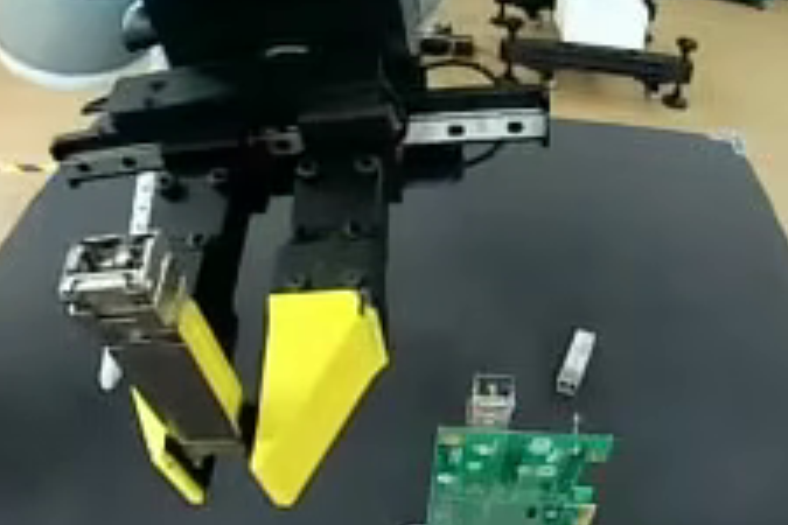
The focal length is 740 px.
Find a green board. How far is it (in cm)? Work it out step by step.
Position in the image: (516, 498)
Opposite edges: (427, 504), (592, 512)
Span in the image = √((592 - 427)² + (512 - 504)²) = 165 px
Actual span ≈ 6.9 cm
Distance = focal length · actual span / span in the image = 740 · 6.9 / 165 = 30.9 cm
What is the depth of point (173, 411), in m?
0.124
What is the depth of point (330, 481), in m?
0.421
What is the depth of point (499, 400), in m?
0.253
